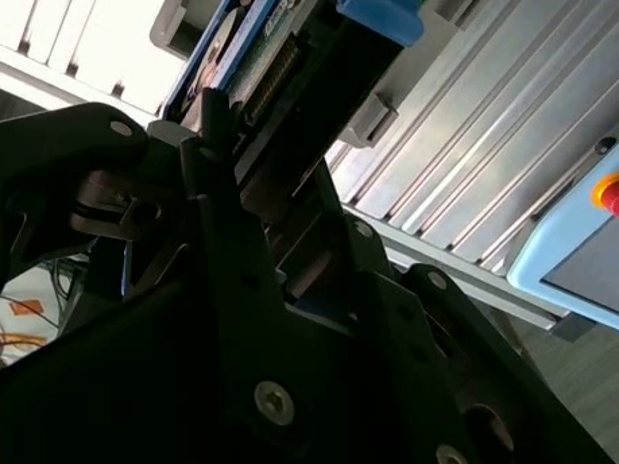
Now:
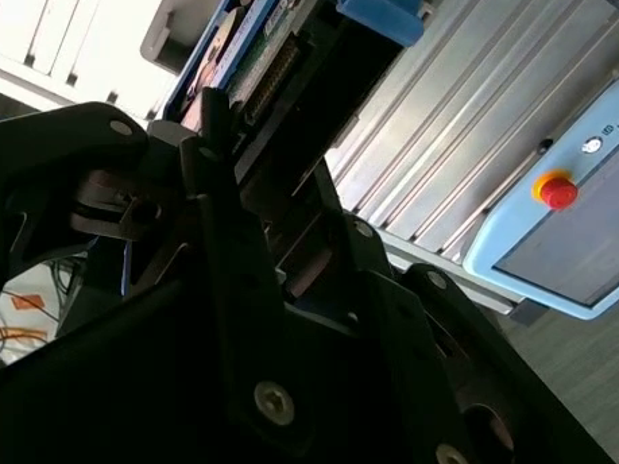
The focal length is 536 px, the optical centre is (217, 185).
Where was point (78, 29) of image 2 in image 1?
[79, 11]
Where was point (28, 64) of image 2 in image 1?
[23, 51]
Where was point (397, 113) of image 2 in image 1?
[439, 107]
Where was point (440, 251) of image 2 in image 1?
[479, 261]
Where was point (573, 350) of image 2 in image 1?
[589, 355]
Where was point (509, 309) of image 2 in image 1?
[551, 324]
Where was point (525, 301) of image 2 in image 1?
[570, 315]
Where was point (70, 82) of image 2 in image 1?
[70, 73]
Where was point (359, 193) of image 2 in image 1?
[392, 198]
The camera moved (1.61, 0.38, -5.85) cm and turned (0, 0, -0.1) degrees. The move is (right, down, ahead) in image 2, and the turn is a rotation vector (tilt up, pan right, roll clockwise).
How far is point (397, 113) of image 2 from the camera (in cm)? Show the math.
In image 1: (439, 107)
Lens distortion: small
Corrected for the turn = (439, 107) rotated by (0, 0, 0.1) degrees = (439, 107)
Disparity in x = 439 - 397 = 42 px
Pixels from centre = 439 - 217 = 222 px
Depth = (focal length * move right - pixels from centre * move ahead) / disparity = (536 * 1.61 - 222 * (-5.85)) / 42 = (862.96 - (-1298.7)) / 42 = 2161.66 / 42 = 51.5 cm
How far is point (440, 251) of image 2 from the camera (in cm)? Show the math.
In image 1: (479, 261)
Lens distortion: small
Corrected for the turn = (479, 261) rotated by (0, 0, 0.1) degrees = (479, 261)
Disparity in x = 479 - 440 = 39 px
Pixels from centre = 479 - 217 = 262 px
Depth = (focal length * move right - pixels from centre * move ahead) / disparity = (536 * 1.61 - 262 * (-5.85)) / 39 = (862.96 - (-1532.7)) / 39 = 2395.66 / 39 = 61.4 cm
